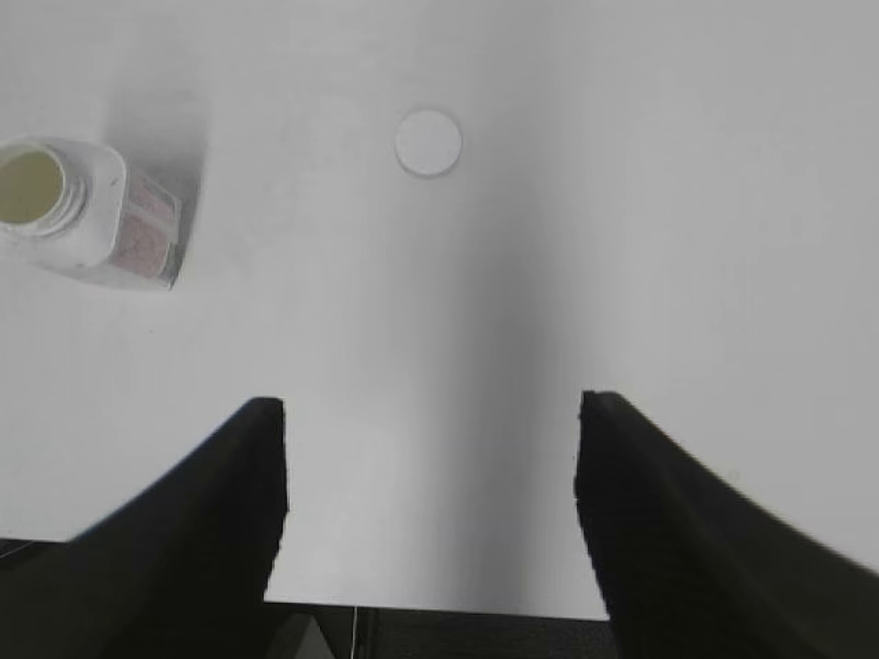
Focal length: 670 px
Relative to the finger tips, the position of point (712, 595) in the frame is lower.
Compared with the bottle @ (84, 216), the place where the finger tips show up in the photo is lower.
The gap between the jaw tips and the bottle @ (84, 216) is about 0.23m.
